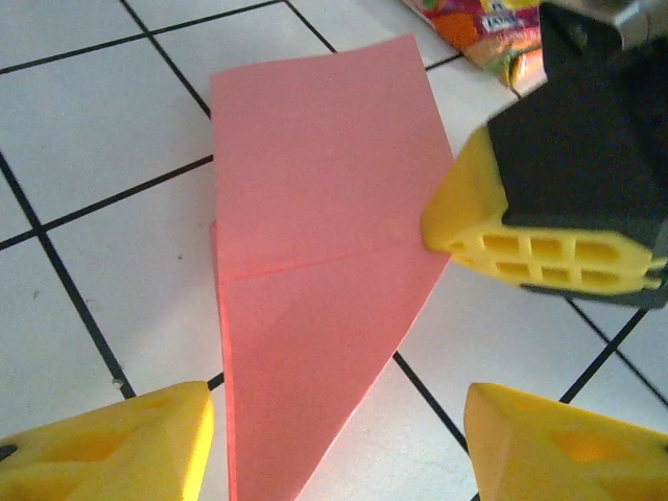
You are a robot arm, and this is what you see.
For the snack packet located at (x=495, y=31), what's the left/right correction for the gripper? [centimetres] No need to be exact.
My estimate is 11 centimetres to the right.
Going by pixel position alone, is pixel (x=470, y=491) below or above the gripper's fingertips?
In the image, pixel (x=470, y=491) is below the gripper's fingertips.
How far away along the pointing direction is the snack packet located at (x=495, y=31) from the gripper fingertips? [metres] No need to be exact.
Looks like 0.25 metres.
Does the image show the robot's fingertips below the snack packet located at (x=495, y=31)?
Yes.
